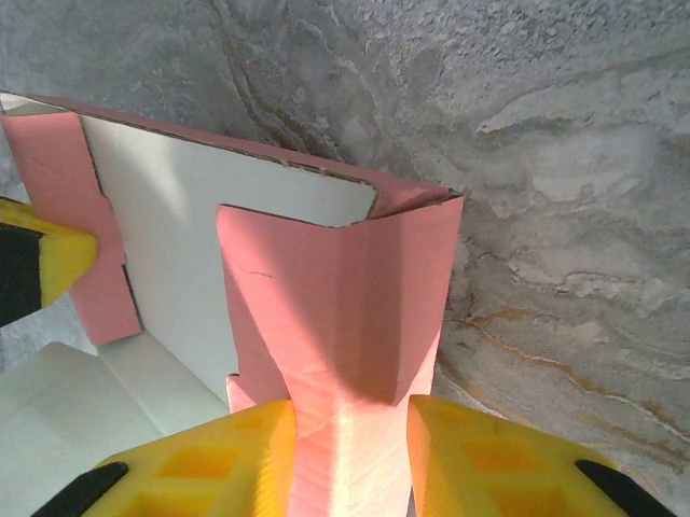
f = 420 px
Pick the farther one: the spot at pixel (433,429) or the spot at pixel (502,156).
spot at pixel (502,156)
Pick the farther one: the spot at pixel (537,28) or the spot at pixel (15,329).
spot at pixel (15,329)
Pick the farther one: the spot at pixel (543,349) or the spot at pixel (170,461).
spot at pixel (543,349)
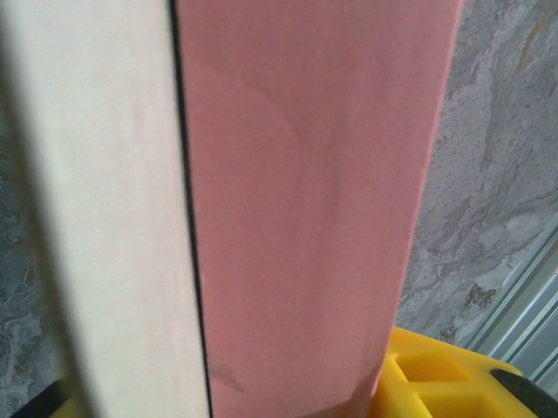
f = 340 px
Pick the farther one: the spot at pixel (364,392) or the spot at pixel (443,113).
spot at pixel (443,113)
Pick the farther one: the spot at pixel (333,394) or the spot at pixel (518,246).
spot at pixel (518,246)
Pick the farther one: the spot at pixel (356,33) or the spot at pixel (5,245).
spot at pixel (5,245)
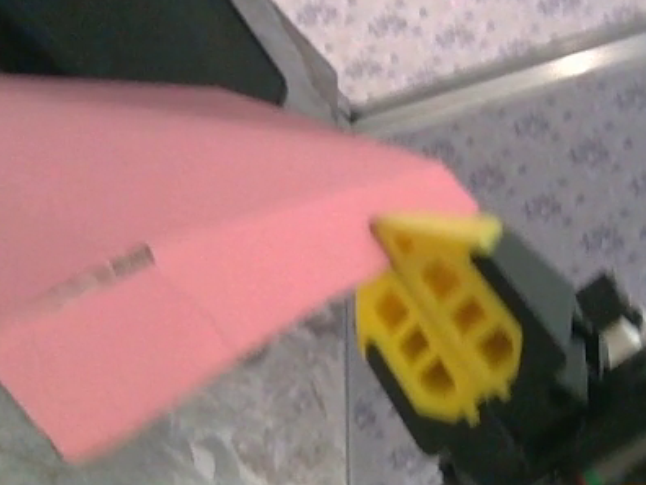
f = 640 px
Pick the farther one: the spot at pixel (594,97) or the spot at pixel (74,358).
spot at pixel (594,97)
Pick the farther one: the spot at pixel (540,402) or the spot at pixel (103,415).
spot at pixel (540,402)
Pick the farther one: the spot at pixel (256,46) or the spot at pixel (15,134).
spot at pixel (256,46)
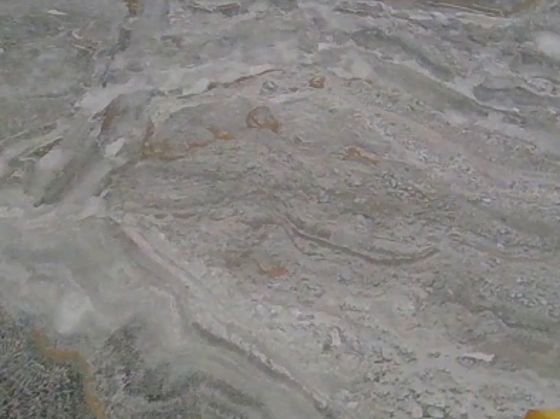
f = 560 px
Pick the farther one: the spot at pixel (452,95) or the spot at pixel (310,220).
spot at pixel (452,95)
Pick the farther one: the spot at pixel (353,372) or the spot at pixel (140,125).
spot at pixel (140,125)
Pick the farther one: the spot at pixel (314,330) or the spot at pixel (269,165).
spot at pixel (269,165)
